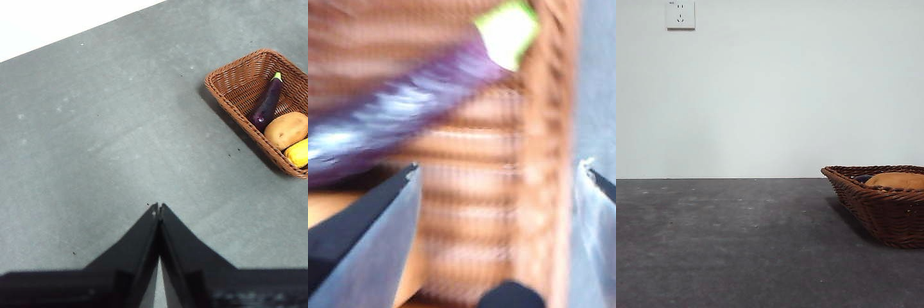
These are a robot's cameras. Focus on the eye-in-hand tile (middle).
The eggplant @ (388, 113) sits 0.099 metres from the gripper's fingertips.
